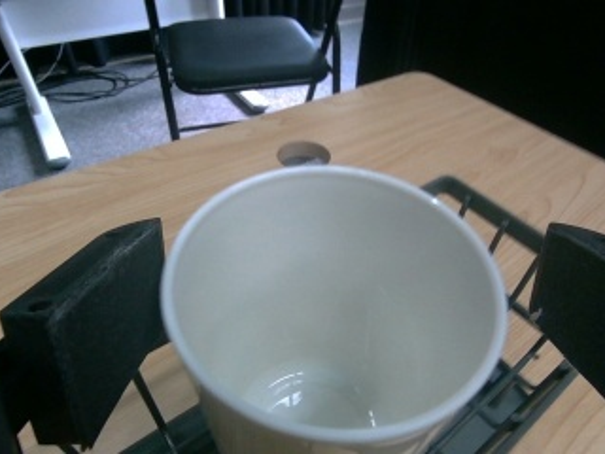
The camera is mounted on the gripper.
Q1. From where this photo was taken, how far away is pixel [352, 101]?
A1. 0.460 m

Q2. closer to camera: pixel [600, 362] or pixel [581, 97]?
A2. pixel [600, 362]

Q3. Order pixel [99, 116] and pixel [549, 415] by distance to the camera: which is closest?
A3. pixel [549, 415]

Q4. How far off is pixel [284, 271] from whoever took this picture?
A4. 0.130 m

